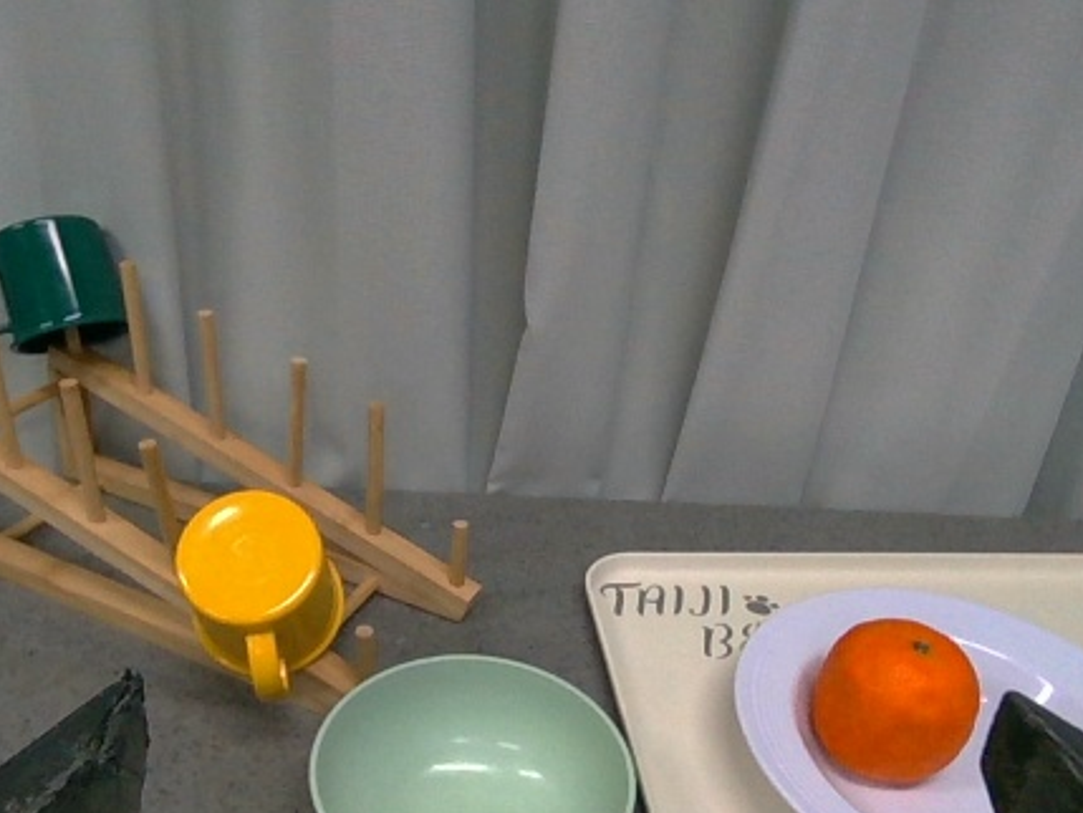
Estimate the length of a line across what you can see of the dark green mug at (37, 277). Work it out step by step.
Actual size: about 7.3 cm
Opposite edges: (26, 219), (50, 341)
Size in the image = sqrt((50 - 26)^2 + (341 - 219)^2) = 124 px
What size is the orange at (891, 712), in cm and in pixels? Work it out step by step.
Actual size: about 7.7 cm
Opposite edges: (866, 776), (926, 626)
Size in the image = sqrt((926 - 866)^2 + (776 - 626)^2) = 162 px
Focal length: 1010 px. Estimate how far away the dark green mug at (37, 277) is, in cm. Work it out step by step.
Distance from the camera = focal length * actual size / size in the image = 1010 * 7.3 / 124 = 59.5 cm
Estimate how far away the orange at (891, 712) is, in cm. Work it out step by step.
Distance from the camera = focal length * actual size / size in the image = 1010 * 7.7 / 162 = 48.0 cm
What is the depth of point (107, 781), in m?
0.09
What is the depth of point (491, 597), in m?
0.62
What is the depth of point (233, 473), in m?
0.62
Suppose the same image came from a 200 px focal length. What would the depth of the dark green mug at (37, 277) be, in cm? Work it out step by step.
Distance from the camera = focal length * actual size / size in the image = 200 * 7.3 / 124 = 11.8 cm
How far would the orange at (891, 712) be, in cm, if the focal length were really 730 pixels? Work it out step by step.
Distance from the camera = focal length * actual size / size in the image = 730 * 7.7 / 162 = 34.7 cm
